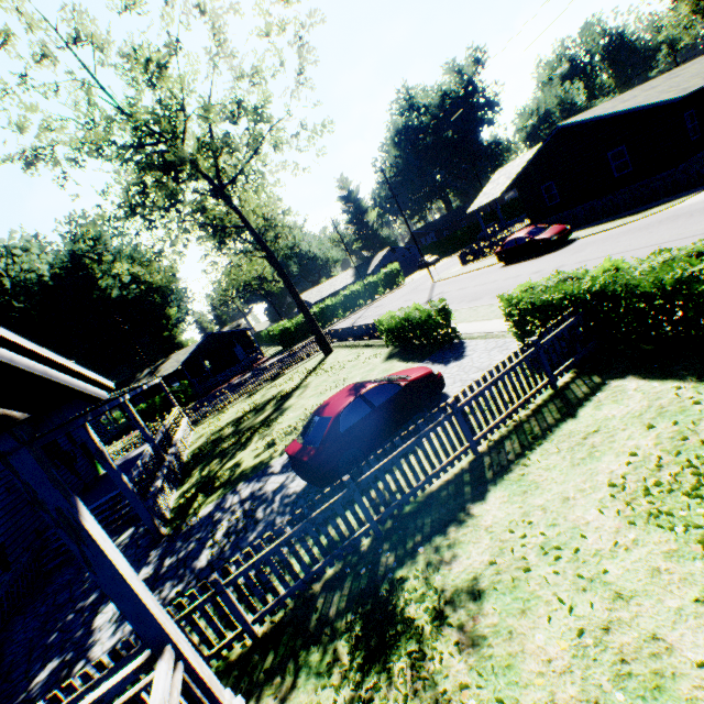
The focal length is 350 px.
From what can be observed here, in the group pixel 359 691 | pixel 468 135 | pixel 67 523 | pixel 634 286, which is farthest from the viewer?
pixel 468 135

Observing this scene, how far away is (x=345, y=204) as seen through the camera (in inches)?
3056

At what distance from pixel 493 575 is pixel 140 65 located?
69.6 feet

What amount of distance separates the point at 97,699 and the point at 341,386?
1376 centimetres

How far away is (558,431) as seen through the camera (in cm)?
658

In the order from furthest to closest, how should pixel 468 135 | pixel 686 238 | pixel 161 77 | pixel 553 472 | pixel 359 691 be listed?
pixel 468 135 → pixel 161 77 → pixel 686 238 → pixel 553 472 → pixel 359 691

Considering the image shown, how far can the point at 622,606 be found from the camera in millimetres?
3678

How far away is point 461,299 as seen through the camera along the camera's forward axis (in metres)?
21.4

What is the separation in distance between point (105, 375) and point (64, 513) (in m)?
79.8

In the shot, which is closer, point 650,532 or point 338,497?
point 650,532

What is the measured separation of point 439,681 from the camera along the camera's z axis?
3863 mm

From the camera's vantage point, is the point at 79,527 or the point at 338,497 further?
the point at 338,497

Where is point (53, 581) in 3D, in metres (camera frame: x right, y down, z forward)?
(-10.17, 7.81, 11.98)

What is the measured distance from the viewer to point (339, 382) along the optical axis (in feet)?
57.9

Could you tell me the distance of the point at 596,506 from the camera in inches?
190

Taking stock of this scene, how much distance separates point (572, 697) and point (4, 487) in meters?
18.4

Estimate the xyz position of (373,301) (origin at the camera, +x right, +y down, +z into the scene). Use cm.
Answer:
(283, -659, 4638)

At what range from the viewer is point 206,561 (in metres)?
8.41

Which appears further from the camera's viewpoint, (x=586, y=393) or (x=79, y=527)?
(x=586, y=393)

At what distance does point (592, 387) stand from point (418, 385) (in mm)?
3946

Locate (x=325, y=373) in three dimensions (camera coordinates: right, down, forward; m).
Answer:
(-1.62, 1.29, 21.19)

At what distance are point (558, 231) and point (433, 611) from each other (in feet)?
74.8

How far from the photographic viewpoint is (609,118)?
21719mm
